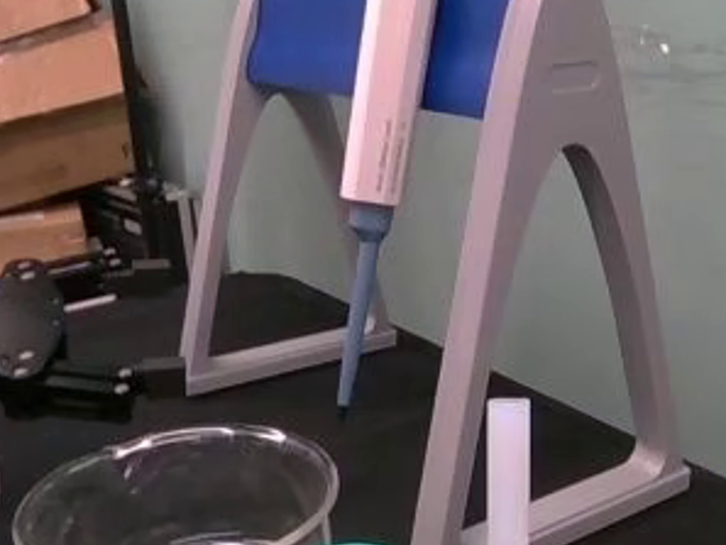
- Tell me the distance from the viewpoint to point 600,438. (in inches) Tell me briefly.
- From the viewpoint of this photo, point 600,438 is 21.9 in away.
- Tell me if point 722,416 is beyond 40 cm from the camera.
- yes
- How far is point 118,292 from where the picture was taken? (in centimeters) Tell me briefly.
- Point 118,292 is at a depth of 50.0 cm.
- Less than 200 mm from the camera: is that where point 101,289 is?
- no
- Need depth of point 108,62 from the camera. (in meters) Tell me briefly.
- Point 108,62 appears at a camera distance of 1.844 m.
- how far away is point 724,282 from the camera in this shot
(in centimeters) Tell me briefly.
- The z-distance from the camera to point 724,282 is 80.2 cm.
